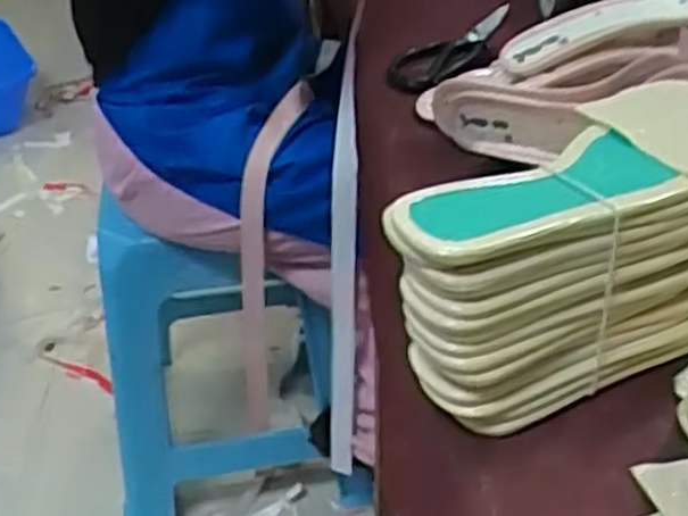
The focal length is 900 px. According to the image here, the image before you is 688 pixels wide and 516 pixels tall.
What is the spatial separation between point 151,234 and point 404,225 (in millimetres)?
653

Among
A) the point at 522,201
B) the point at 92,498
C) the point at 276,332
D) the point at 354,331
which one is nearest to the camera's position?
the point at 522,201

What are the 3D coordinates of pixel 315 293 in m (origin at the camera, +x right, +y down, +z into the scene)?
(-0.033, 0.042, 1.049)

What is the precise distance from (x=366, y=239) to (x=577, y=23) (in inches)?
12.79

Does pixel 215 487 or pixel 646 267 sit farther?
pixel 215 487

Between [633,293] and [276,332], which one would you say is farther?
[276,332]

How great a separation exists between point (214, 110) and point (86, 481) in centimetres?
65.0

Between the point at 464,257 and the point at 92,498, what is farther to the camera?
the point at 92,498

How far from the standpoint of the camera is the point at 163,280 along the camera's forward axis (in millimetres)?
1074

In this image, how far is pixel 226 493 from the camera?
131.1cm

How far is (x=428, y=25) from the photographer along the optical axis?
104.1 centimetres

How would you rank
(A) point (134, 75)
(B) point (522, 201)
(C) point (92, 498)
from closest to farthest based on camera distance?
(B) point (522, 201)
(A) point (134, 75)
(C) point (92, 498)

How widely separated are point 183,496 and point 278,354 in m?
0.313

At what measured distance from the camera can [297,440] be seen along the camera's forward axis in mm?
1184

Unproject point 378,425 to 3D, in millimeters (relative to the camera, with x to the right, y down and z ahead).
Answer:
(42, 205, 1092)

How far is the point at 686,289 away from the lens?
478mm

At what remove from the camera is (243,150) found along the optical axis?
952 mm

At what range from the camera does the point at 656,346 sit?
0.485m

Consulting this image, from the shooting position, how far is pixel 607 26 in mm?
717

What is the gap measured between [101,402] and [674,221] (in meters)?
1.218

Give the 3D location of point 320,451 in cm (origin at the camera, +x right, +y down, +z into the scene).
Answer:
(-3.2, 25.8, 119.3)

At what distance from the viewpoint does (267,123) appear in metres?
0.949

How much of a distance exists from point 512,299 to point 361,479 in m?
0.910
